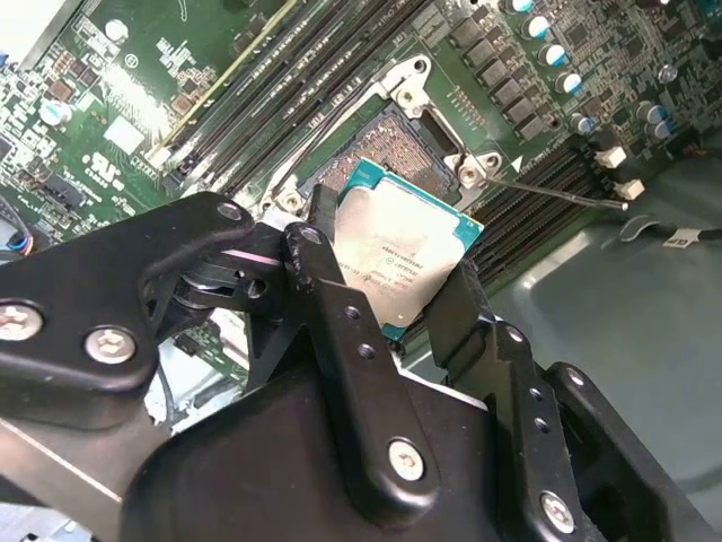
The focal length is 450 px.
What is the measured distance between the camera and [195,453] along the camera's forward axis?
0.056 metres

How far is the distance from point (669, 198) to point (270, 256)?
19.9cm

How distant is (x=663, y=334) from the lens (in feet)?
0.557

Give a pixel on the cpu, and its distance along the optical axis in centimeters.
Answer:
(401, 254), 14.1 centimeters

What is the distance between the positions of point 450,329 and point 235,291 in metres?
0.066

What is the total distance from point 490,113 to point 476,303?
0.112m

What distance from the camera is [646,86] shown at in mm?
202

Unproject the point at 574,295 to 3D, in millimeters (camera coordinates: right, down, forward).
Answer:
(104, 13, 214)

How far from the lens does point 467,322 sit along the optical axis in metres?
0.129

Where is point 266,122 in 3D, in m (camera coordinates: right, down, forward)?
(-0.041, -0.064, 0.196)

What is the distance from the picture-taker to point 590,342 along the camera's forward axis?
190mm

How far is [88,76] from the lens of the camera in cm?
18.5

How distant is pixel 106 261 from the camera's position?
73 millimetres

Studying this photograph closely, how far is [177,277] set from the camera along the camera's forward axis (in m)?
0.088

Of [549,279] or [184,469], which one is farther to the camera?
[549,279]

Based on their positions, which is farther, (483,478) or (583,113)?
(583,113)

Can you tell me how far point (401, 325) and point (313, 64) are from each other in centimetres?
11.6
